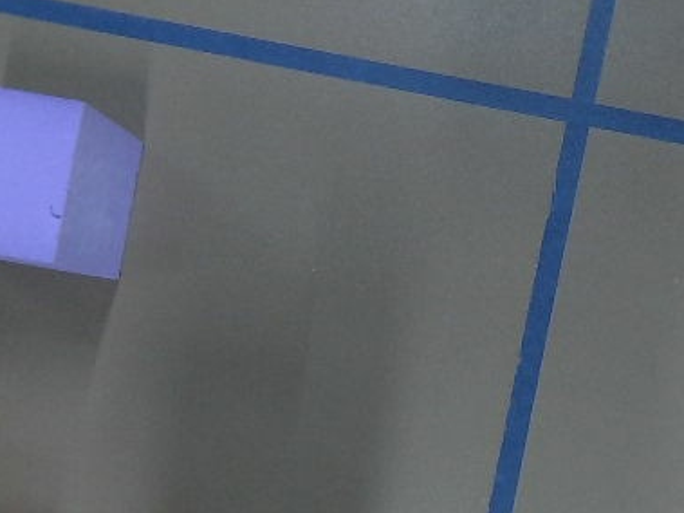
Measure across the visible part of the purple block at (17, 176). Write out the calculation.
True span ≈ 6.1 cm
Endpoints: (3, 259), (33, 92)
Apparent span = √((33 − 3)² + (259 − 92)²) = 170 px
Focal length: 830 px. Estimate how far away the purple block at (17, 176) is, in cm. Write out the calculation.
Depth = focal length × true span ÷ apparent span = 830 × 6.1 ÷ 170 = 29.8 cm
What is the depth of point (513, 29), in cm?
35.9
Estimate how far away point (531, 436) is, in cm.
35.1
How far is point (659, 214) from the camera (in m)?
0.354
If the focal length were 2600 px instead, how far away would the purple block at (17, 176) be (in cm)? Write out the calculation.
Depth = focal length × true span ÷ apparent span = 2600 × 6.1 ÷ 170 = 93.3 cm
